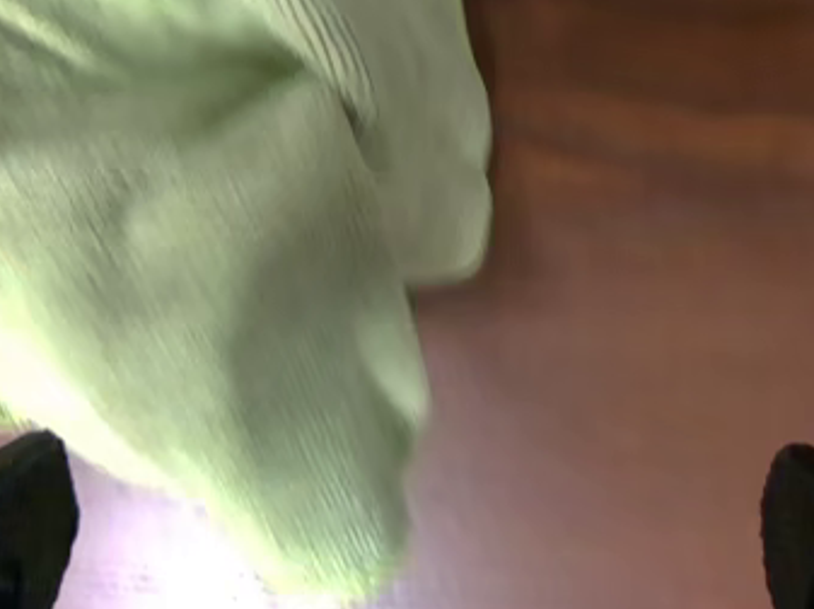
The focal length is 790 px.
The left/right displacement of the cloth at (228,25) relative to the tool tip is 4.6 cm left.
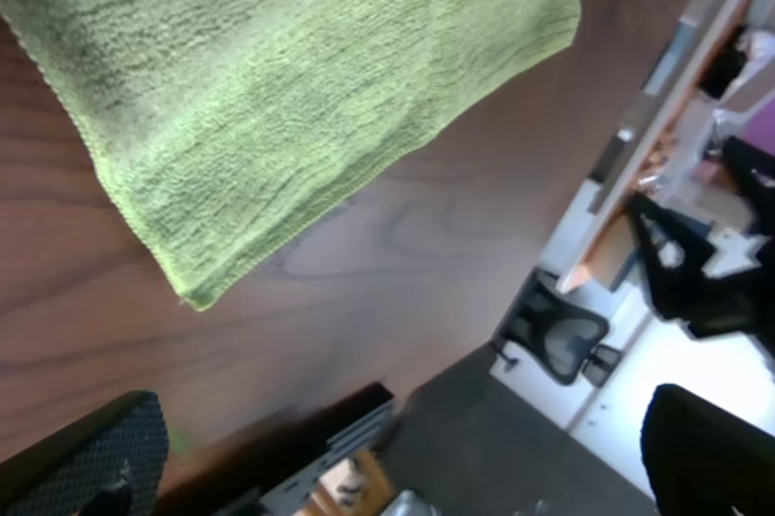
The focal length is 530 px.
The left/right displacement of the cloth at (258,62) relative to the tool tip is 4.7 cm left.
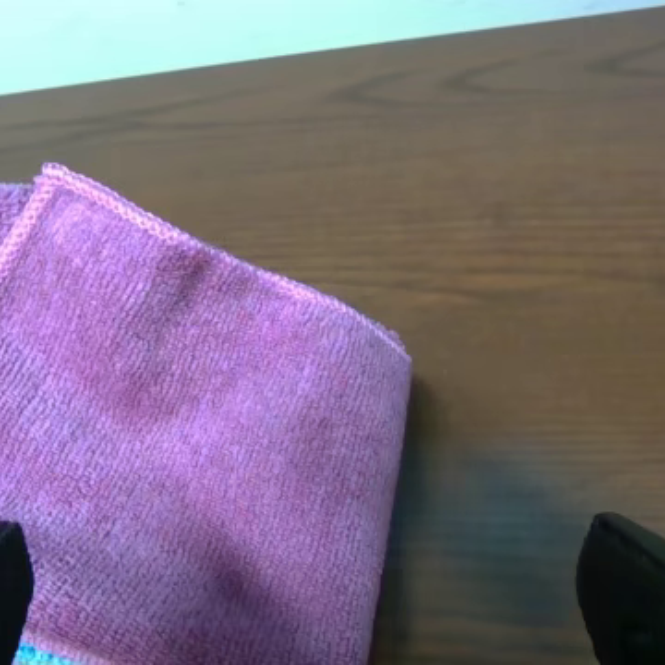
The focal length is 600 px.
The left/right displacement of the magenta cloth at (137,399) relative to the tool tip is 4.4 cm left.
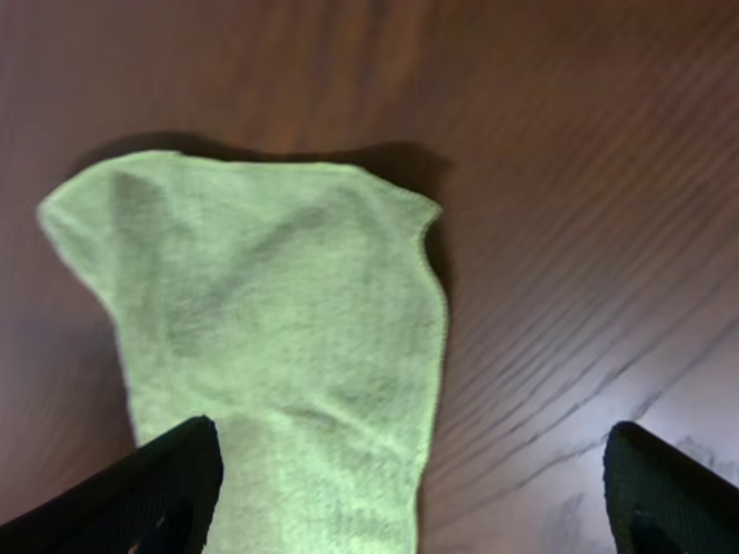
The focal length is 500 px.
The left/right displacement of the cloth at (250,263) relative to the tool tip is 8.0 cm left.
